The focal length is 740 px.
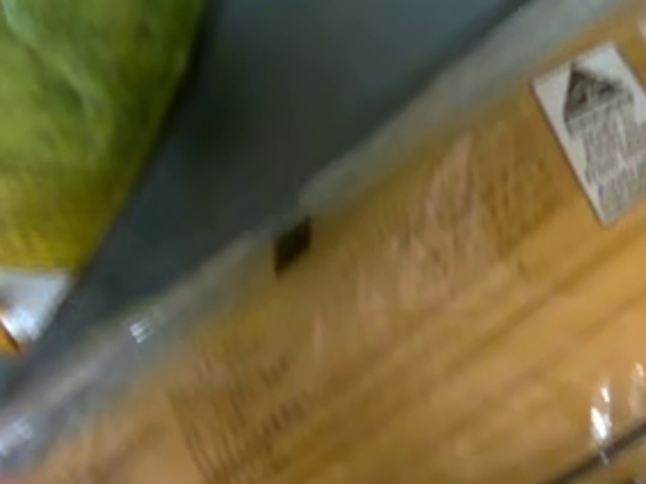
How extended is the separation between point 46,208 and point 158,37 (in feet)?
0.106

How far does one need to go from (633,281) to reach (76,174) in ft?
0.294

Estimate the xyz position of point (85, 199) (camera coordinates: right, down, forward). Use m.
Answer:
(-0.037, -0.007, 0.132)

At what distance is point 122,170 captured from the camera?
13.5 centimetres

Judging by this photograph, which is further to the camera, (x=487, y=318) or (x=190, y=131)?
(x=190, y=131)

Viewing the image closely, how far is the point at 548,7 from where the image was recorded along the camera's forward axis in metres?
0.117

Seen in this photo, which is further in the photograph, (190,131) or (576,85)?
(190,131)

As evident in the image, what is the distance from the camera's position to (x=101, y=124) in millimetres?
127

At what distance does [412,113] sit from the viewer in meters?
0.129

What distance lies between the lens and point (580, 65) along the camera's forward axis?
80 millimetres

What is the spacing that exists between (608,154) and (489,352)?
0.088ft

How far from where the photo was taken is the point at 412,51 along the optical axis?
0.129 m

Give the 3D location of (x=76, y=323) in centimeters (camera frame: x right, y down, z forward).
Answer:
(-4.7, 1.6, 16.0)

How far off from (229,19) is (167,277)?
0.164 feet

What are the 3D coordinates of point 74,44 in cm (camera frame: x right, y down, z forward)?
(-3.5, -2.9, 12.0)

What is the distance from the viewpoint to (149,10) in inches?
4.92

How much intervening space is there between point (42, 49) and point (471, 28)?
0.213 ft

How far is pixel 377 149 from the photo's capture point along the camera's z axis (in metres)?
0.132

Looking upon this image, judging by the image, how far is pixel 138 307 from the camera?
156 mm
